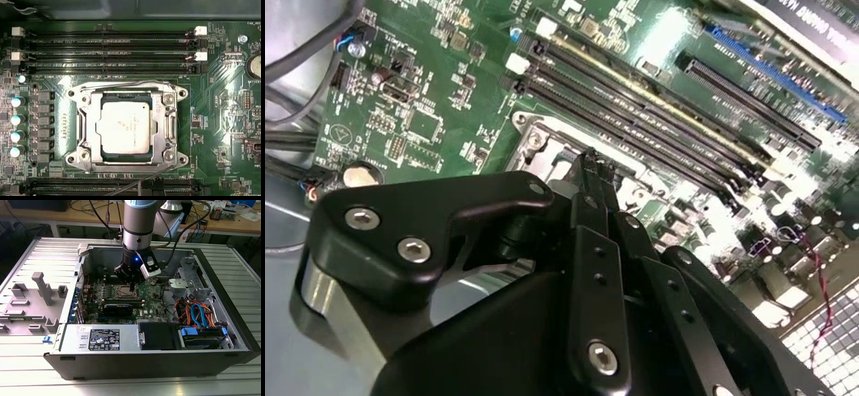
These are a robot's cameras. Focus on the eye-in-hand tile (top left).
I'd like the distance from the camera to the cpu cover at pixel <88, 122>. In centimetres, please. Around 21.1 cm
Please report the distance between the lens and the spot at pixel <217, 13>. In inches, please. Around 7.9 in
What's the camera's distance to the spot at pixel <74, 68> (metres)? Around 0.214 m
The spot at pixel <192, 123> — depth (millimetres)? Around 215 mm
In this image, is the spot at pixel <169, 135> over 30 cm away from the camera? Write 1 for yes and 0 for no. 0
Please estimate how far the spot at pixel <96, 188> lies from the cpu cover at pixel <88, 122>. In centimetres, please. Around 5.6 cm
